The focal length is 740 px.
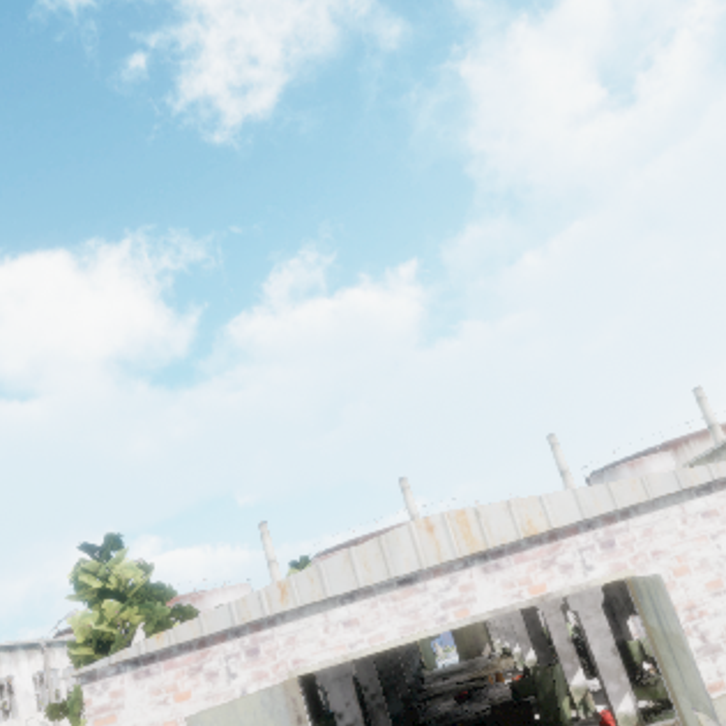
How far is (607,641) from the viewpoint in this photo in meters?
16.2

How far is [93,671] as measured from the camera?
465 inches

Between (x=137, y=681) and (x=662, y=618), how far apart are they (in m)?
8.21

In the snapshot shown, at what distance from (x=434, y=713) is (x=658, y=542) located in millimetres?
23835

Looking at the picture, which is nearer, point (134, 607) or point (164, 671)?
point (164, 671)

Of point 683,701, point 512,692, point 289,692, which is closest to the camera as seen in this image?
point 683,701

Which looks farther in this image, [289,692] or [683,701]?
[289,692]

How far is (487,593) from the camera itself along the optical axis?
11611 mm

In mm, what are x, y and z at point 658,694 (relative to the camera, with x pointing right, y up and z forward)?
(7636, -8738, 18545)

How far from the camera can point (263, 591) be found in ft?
38.5

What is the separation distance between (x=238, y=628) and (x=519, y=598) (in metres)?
4.62

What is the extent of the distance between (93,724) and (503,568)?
23.6 ft

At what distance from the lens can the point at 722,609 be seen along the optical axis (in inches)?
441

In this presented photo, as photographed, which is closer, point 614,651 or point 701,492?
point 701,492

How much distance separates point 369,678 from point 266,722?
1256 cm

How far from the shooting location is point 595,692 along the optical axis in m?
25.0

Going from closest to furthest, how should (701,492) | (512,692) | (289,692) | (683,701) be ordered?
(683,701) → (289,692) → (701,492) → (512,692)

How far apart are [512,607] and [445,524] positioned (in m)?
1.67

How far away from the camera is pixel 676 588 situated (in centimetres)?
1137

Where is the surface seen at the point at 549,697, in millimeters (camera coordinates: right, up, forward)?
(5518, -10060, 21153)

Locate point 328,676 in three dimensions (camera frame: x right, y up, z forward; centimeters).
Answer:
(-82, -737, 1647)

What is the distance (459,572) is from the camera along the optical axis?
11.8 metres

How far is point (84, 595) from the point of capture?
24879 millimetres
